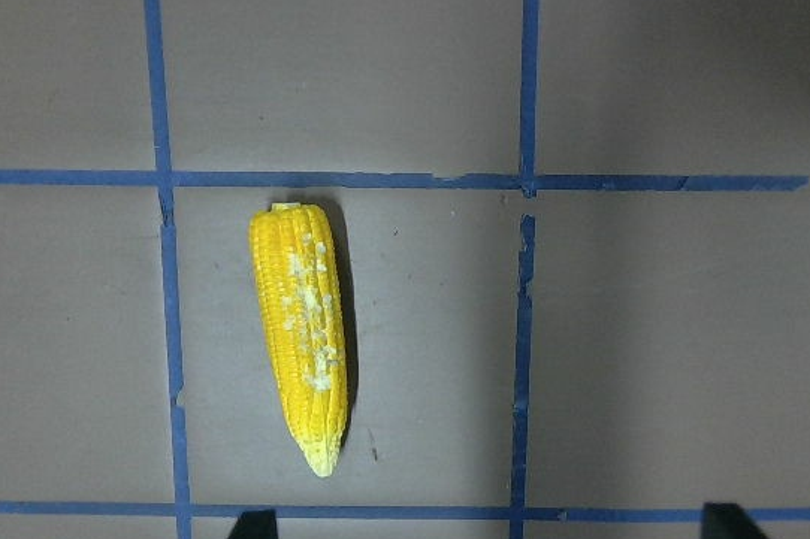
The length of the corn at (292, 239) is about 17 centimeters.
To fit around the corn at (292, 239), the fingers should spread 4 centimeters.
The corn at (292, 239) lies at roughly 37 centimeters from the camera.
